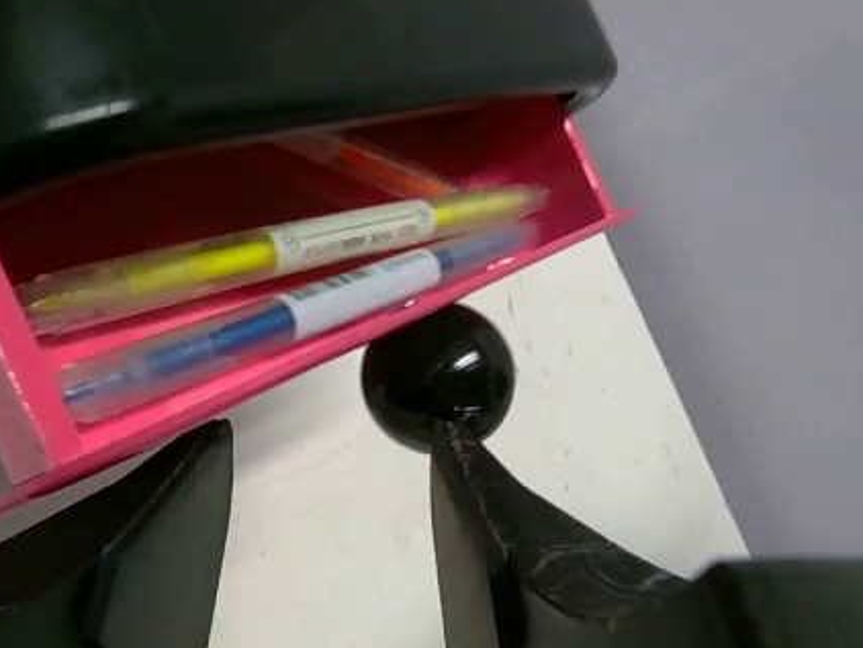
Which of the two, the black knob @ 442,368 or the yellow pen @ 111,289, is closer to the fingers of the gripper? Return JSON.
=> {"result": "black knob"}
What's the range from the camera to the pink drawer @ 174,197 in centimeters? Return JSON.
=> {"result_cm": 14.6}
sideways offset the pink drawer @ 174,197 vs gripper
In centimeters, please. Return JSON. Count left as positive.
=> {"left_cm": 2.8}
